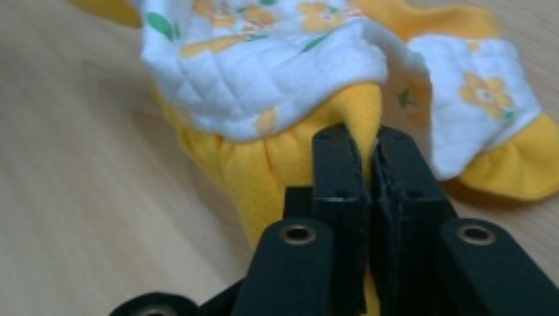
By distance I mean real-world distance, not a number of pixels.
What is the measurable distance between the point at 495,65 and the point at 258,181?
149mm

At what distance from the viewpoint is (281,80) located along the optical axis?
0.409 ft

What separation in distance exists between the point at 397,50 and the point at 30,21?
1.042ft

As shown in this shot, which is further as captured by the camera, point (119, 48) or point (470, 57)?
point (119, 48)

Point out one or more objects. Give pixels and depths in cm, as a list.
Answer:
- garment [273,40]: 14.4 cm

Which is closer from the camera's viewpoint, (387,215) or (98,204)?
(387,215)

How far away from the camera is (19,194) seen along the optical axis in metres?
0.255

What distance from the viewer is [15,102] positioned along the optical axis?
0.990 ft

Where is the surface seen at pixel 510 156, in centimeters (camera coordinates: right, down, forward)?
(10.2, 0.0, 19.2)

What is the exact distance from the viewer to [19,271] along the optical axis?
0.743ft

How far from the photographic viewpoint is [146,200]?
238mm

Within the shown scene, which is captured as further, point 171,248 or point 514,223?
point 171,248

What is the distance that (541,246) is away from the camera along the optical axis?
0.187 metres

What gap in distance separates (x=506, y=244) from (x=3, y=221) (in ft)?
0.827

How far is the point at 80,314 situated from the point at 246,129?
0.439 ft

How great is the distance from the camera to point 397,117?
0.556 feet

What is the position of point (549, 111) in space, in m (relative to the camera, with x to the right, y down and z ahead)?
(0.143, -0.025, 0.226)

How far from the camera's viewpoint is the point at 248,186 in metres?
0.131
